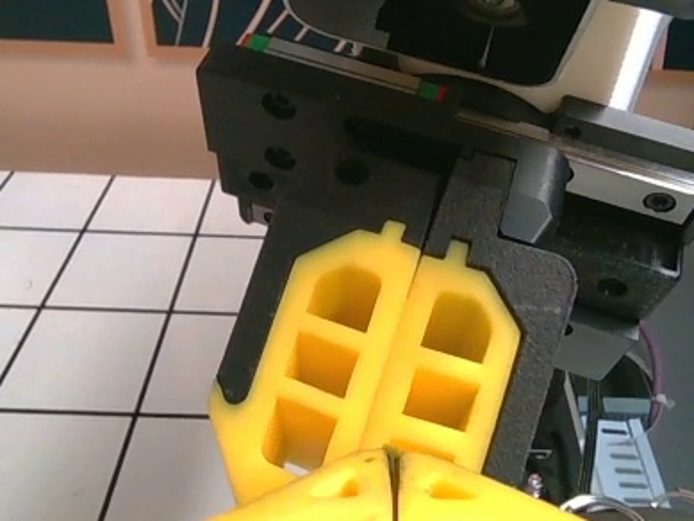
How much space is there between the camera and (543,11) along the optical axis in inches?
3.55

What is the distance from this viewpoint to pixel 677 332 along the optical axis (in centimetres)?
54.7

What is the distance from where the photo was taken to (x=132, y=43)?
2.277ft

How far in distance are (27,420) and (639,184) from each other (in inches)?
17.65

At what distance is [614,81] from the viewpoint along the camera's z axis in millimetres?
126

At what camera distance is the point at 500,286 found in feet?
0.38

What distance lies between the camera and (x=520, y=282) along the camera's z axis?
0.12 meters

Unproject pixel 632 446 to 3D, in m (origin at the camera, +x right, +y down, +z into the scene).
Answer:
(0.189, 0.123, 0.462)

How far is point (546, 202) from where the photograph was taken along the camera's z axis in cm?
11.9

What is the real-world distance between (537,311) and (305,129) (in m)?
0.06

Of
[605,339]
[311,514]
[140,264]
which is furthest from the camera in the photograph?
[140,264]

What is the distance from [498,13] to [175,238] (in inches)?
22.19

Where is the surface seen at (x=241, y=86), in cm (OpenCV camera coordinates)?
(-1.9, -3.2, 13.0)

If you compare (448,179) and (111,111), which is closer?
(448,179)

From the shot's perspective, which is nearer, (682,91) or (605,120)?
(605,120)

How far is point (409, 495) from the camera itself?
0.08 meters

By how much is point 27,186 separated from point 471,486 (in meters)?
0.69

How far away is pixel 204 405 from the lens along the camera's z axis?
0.48 meters

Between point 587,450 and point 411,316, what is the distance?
37.8cm

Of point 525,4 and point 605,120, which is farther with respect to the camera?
point 605,120

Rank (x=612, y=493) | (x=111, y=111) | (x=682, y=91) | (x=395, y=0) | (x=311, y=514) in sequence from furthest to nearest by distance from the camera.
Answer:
(x=111, y=111)
(x=682, y=91)
(x=612, y=493)
(x=395, y=0)
(x=311, y=514)

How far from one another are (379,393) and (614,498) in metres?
0.36

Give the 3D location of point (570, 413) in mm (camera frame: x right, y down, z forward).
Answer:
(150, 102, 472)
